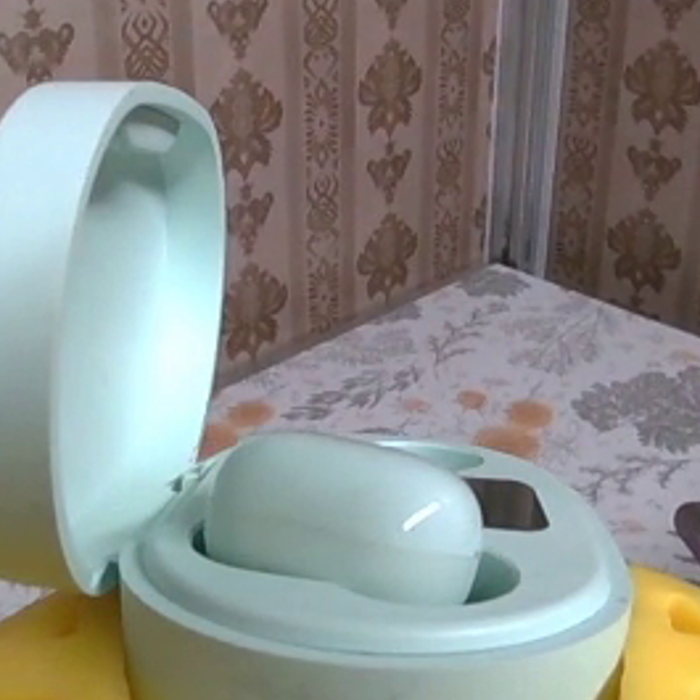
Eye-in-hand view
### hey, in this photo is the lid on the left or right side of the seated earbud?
Left

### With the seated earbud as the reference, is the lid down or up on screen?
Up

